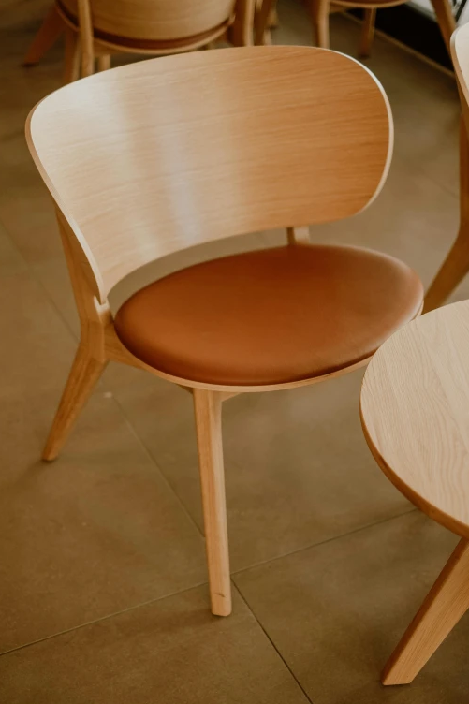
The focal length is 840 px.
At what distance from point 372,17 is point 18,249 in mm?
1921

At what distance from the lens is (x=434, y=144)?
10.0 ft

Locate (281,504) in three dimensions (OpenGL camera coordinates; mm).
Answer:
(95, -309, -1713)

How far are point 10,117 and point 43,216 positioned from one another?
0.70 metres

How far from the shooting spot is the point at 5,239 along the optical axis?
99.9 inches

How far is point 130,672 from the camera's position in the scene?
1.41 meters

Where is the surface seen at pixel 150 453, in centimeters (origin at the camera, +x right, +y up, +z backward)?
(-18, -22, -184)

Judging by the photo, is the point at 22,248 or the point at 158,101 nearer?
the point at 158,101

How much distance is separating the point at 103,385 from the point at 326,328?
81 cm

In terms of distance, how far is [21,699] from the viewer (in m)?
1.37

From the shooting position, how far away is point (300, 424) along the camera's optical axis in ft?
6.28

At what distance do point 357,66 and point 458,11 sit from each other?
2311mm

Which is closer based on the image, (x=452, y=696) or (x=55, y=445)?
(x=452, y=696)

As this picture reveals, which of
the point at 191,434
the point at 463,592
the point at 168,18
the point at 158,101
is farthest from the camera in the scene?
the point at 168,18

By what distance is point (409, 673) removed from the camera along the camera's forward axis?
1.38m

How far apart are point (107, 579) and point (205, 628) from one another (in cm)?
21

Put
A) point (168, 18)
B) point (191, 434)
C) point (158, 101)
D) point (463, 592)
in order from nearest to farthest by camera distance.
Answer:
point (463, 592) < point (158, 101) < point (191, 434) < point (168, 18)

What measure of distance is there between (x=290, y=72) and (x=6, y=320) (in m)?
1.05

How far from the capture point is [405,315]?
4.63 ft

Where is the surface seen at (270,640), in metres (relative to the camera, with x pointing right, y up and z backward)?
(0.06, -0.50, -1.46)

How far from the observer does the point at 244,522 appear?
1.67m

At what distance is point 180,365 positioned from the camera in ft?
4.29

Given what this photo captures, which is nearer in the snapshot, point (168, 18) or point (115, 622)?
point (115, 622)
